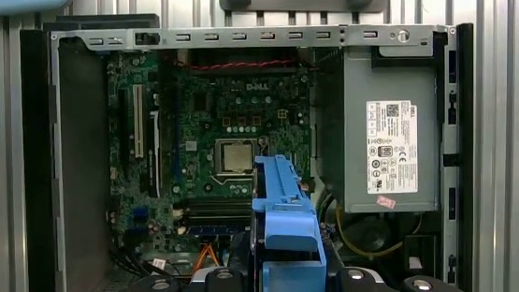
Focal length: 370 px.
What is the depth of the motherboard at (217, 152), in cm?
44.9
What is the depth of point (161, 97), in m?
0.381
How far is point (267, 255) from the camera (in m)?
0.127
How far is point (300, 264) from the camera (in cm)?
12.2
